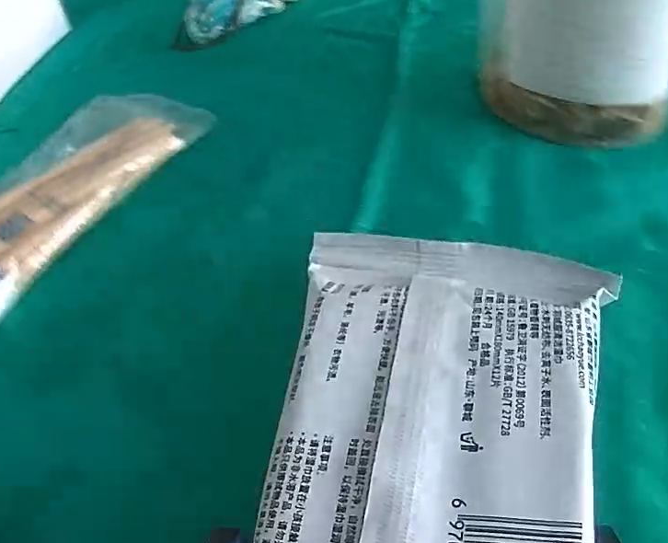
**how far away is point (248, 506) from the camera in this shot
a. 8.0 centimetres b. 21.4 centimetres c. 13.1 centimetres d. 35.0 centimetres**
c

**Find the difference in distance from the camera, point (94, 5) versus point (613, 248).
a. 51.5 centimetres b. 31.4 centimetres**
b

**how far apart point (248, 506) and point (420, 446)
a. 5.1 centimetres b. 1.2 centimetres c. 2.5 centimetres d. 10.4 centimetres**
a

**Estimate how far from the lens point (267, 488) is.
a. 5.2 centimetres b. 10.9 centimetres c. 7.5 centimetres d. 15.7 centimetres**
b

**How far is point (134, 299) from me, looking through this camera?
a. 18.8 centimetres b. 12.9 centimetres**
a

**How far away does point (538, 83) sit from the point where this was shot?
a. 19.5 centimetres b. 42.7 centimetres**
a

